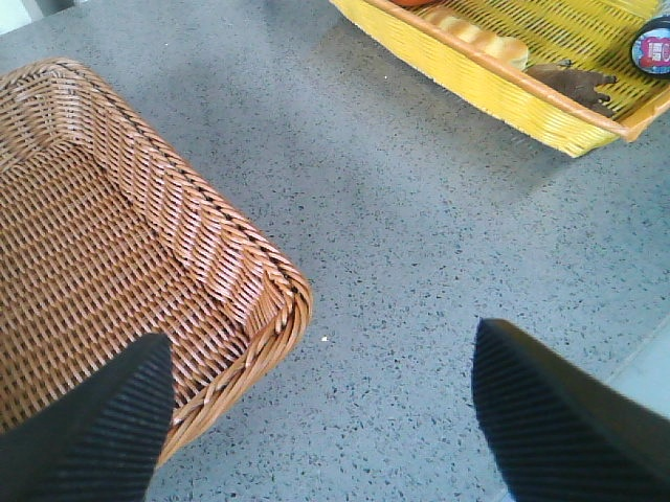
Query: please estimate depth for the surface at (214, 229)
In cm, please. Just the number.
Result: 32.2
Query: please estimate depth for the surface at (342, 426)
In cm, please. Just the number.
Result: 29.6
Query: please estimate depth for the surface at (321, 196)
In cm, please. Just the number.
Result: 40.2
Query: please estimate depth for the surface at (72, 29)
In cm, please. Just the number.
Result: 56.6
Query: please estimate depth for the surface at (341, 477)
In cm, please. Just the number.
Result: 28.0
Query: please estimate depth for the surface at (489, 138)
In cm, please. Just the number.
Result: 42.9
